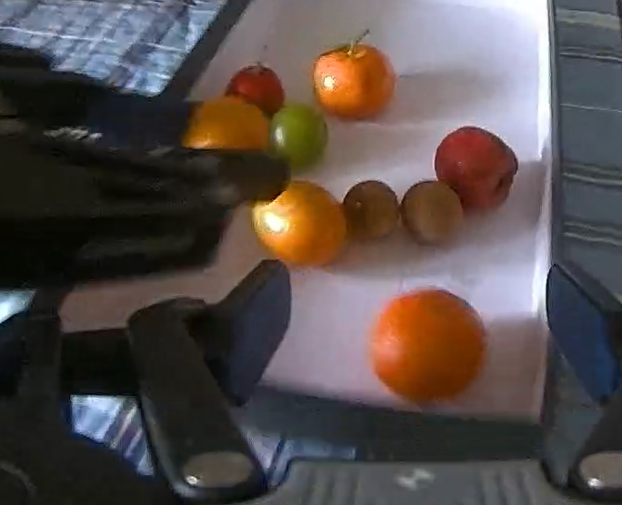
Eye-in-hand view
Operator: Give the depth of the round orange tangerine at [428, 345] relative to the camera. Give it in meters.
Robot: 0.208 m
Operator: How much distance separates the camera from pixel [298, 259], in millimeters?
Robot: 258 mm
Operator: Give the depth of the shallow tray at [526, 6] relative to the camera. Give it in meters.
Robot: 0.365 m
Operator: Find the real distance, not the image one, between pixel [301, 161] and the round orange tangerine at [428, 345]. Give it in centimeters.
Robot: 12.1 cm
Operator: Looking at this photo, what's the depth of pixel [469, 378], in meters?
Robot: 0.212 m
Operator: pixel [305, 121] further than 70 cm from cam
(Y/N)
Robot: N
